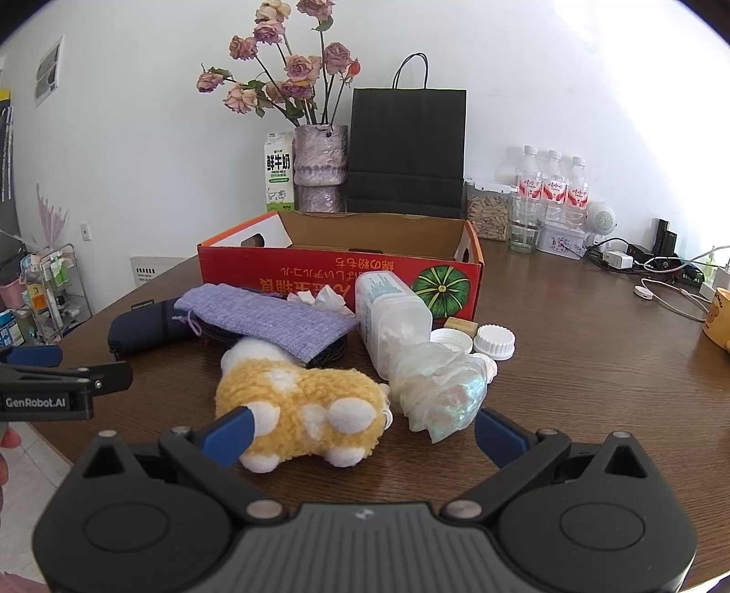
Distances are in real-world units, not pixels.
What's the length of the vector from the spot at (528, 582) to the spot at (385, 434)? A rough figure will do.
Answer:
19 cm
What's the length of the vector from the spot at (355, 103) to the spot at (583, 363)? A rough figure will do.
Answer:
67 cm
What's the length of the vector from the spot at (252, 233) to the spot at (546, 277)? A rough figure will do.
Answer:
47 cm
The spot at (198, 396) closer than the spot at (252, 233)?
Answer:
Yep
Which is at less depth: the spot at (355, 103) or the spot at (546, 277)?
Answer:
The spot at (546, 277)
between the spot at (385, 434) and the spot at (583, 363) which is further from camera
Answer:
The spot at (583, 363)
